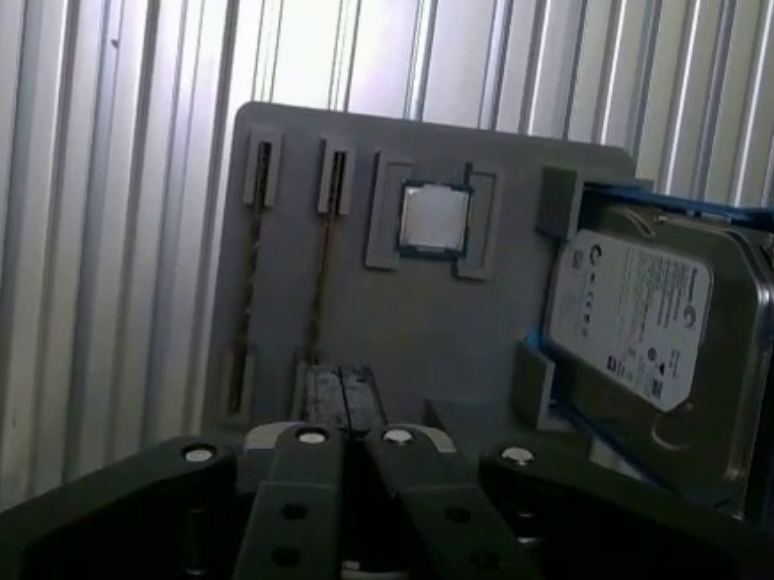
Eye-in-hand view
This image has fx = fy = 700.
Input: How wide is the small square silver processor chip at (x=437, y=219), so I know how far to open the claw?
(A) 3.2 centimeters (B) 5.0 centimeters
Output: A
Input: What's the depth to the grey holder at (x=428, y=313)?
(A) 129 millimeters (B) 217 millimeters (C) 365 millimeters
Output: C
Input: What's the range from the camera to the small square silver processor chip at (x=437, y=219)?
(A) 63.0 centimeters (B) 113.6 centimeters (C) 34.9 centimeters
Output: C
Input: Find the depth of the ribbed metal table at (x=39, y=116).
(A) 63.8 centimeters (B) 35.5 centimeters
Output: B
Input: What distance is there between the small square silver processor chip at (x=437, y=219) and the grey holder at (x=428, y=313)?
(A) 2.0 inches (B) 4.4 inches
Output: A
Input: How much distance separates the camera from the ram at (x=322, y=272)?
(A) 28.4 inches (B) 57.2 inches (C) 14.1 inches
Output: C
